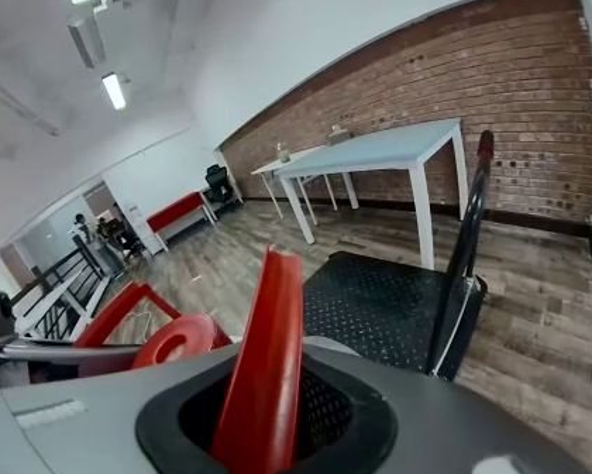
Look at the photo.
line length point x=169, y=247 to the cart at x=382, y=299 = 4.08m.
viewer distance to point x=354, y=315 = 0.93m.
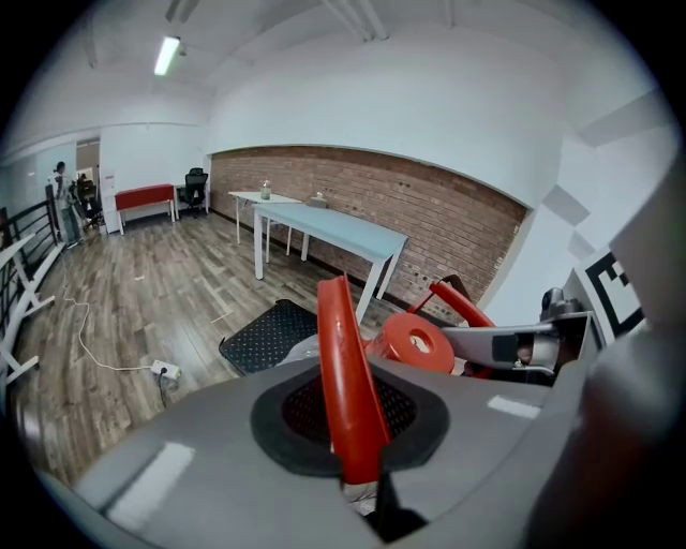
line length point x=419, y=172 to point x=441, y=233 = 0.57m.
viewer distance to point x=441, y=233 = 1.27m.
